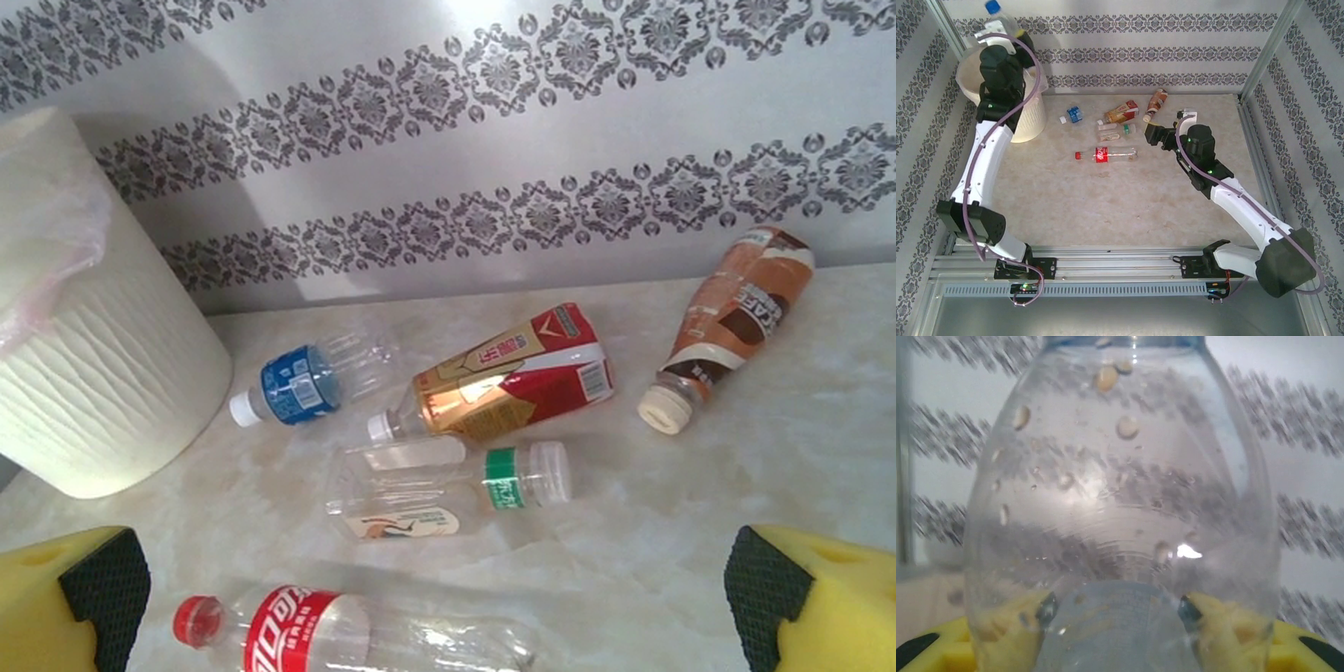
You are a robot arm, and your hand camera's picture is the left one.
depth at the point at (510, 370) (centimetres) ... 42.0
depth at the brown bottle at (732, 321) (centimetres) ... 40.2
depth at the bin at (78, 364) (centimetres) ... 48.6
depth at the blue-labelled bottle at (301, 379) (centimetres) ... 51.2
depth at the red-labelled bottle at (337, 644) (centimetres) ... 33.7
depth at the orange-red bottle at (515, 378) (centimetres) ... 41.8
